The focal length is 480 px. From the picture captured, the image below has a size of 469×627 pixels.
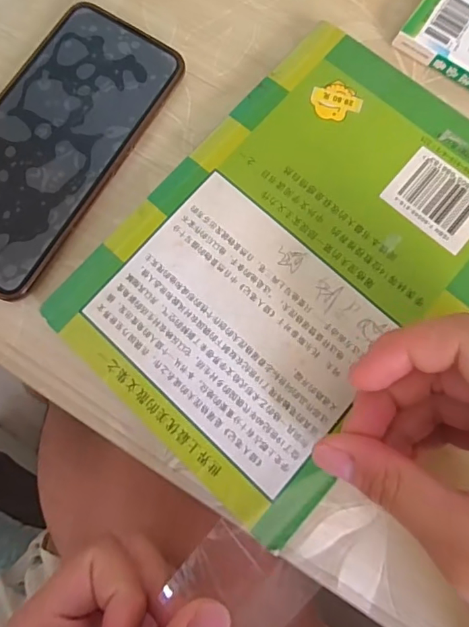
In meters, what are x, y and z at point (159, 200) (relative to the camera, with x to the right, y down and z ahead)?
(-0.036, -0.055, 0.224)

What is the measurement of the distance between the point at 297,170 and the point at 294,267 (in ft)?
0.158

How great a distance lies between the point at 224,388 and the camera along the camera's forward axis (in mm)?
217

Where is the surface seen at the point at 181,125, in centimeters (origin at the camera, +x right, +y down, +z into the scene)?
(-2.8, -10.0, 24.1)

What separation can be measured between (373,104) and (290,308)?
11.1 cm

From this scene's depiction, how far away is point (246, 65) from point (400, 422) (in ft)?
0.630

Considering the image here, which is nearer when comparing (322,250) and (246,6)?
(322,250)

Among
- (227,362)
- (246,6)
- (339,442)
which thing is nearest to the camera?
(339,442)

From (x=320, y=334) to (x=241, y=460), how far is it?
63 mm

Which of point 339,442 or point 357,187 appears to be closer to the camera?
point 339,442

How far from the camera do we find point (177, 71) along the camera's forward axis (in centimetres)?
23.2

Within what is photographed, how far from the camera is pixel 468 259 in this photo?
228mm

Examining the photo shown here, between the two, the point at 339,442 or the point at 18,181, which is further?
the point at 18,181

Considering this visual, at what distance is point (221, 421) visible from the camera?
0.216m

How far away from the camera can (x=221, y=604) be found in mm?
205

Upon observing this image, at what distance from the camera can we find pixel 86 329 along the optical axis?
0.712ft

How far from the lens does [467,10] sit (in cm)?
23.9

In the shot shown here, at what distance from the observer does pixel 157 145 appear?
240 millimetres

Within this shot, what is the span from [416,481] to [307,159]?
142mm

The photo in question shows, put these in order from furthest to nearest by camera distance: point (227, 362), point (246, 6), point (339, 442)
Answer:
point (246, 6) > point (227, 362) > point (339, 442)

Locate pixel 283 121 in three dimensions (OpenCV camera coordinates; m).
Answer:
(0.025, -0.096, 0.230)

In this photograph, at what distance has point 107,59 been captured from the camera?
22.8 cm

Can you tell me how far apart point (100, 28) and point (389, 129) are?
0.521 feet
